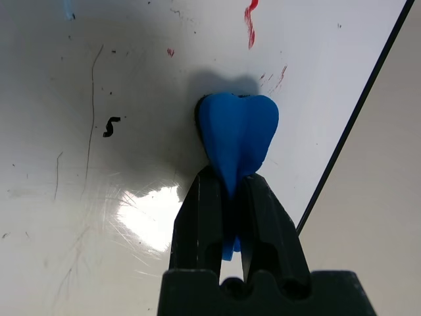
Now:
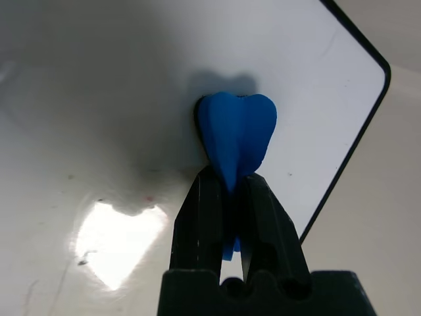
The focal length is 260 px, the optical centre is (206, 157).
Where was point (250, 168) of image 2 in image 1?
on the gripper
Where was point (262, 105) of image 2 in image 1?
on the gripper
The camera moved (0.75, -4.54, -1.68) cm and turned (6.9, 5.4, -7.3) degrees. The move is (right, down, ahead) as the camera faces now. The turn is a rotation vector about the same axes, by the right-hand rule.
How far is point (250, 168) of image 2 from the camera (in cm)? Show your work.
Match in image 1: it moves with the camera, so can't triangulate
Depth by eye: about 11.3 cm
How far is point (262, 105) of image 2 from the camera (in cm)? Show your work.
Match in image 1: it moves with the camera, so can't triangulate
Depth by eye: about 11.3 cm
